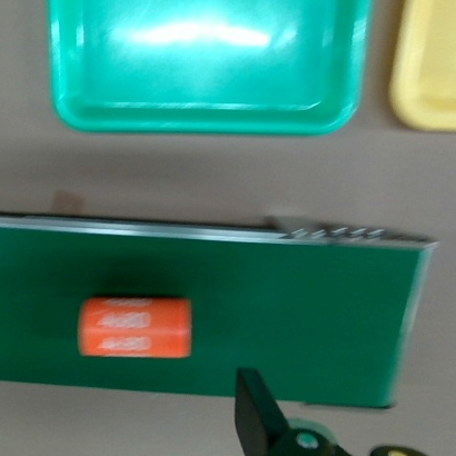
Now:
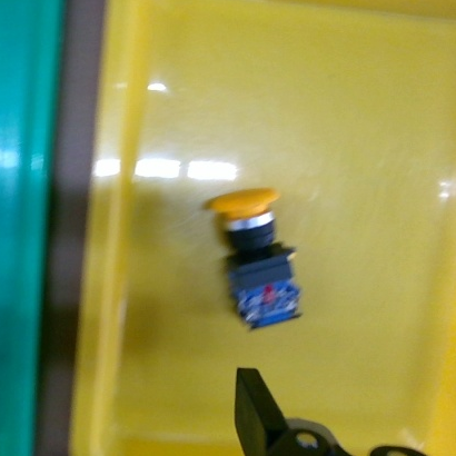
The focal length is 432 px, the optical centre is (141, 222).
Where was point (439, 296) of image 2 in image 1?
out of view
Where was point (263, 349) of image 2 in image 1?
out of view
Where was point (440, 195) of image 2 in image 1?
out of view
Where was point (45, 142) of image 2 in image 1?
out of view
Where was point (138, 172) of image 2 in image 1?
out of view
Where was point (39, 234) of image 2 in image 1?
out of view
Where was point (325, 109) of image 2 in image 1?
out of view
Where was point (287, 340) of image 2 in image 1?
out of view
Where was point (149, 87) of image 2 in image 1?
out of view
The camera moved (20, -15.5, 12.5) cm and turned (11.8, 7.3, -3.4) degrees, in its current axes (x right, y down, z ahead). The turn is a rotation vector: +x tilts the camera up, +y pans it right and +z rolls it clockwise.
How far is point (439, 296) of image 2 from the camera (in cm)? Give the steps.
In image 1: out of view, so can't triangulate
Estimated depth ≈ 28.2 cm
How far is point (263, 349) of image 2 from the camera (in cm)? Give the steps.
In image 1: out of view, so can't triangulate
Estimated depth ≈ 28.1 cm
